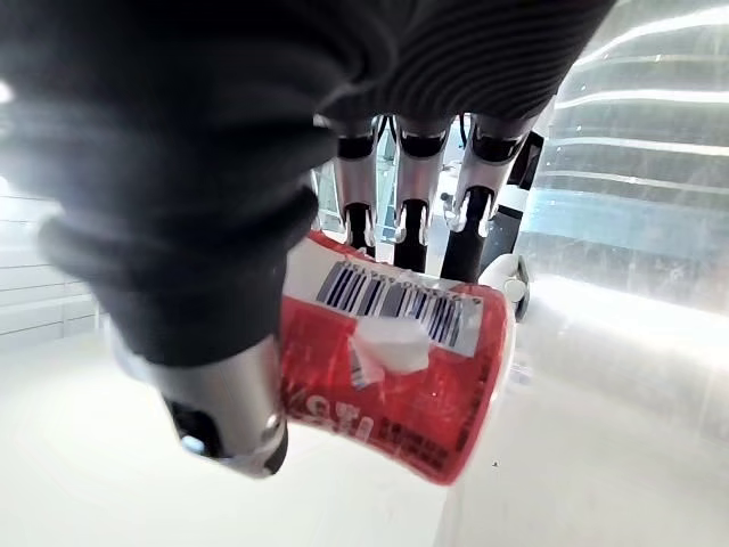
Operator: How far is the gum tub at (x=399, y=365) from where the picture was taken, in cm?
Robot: The depth is 9.0 centimeters.
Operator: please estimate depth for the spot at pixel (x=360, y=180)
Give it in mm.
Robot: About 142 millimeters from the camera.
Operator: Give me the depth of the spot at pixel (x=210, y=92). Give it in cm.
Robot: 4.3 centimeters, roughly.
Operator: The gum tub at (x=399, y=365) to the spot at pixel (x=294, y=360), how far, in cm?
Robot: It comes to 2.8 centimeters.
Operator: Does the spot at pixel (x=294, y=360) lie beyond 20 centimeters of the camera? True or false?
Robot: false
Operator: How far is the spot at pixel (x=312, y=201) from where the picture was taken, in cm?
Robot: The depth is 6.4 centimeters.
